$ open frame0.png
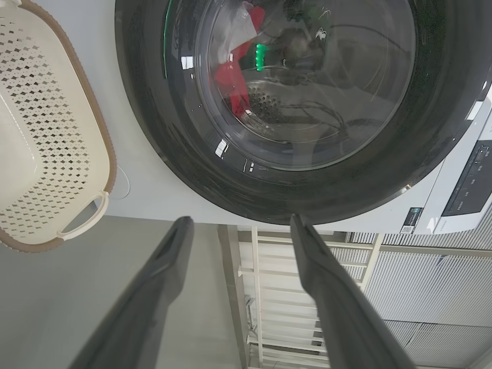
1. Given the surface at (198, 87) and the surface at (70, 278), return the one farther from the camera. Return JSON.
{"result": "surface at (70, 278)"}
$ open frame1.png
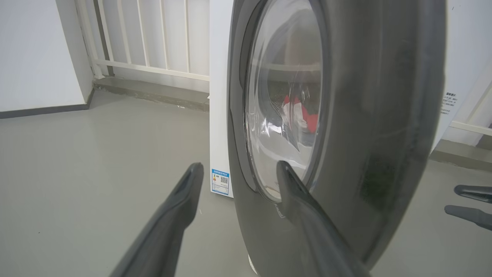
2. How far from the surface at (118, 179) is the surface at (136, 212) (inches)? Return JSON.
{"result_in": 6.7}
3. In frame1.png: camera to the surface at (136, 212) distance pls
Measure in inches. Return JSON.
{"result_in": 22.3}
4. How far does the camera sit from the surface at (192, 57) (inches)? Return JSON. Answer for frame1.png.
{"result_in": 45.4}
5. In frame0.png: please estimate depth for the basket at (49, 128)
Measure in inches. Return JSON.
{"result_in": 17.1}
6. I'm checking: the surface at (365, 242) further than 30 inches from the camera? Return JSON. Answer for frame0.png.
{"result": true}
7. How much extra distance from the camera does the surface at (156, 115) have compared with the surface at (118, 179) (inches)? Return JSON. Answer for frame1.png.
{"result_in": 16.9}
